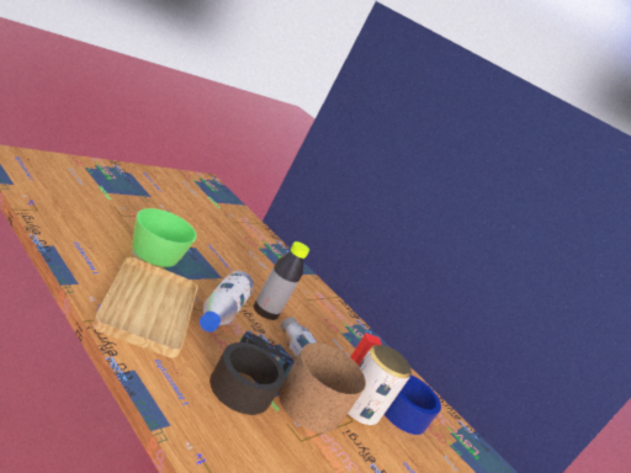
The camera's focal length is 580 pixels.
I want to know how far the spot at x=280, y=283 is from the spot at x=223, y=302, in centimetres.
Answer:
13 cm
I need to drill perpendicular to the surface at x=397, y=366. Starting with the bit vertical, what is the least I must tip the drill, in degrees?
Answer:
1 degree
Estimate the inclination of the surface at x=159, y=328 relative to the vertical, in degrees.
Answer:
90 degrees
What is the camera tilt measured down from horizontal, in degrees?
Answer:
21 degrees
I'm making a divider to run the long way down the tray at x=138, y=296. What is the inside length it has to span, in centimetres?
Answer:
19 cm
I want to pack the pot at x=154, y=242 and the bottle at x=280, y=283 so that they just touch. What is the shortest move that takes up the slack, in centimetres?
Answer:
15 cm
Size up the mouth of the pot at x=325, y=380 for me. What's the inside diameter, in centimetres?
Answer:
11 cm
